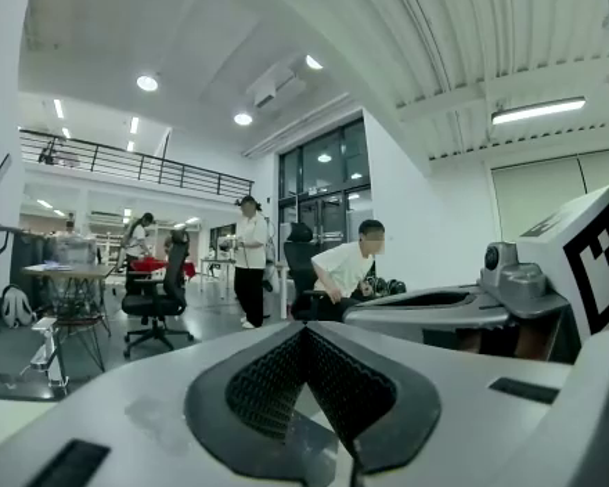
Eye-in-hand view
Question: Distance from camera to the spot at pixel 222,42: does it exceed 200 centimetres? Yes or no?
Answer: yes

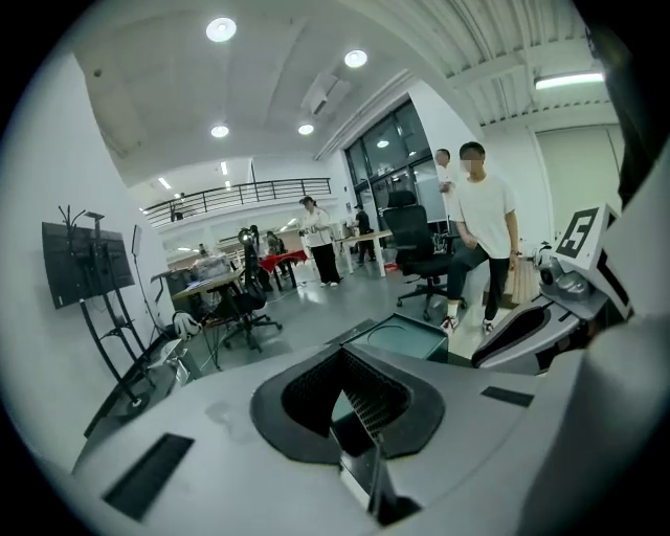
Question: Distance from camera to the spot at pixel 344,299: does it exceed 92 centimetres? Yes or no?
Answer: yes

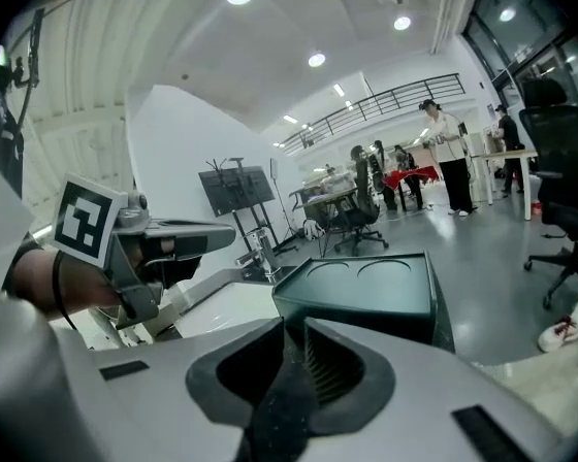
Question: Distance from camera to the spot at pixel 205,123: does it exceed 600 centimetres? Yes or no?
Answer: no

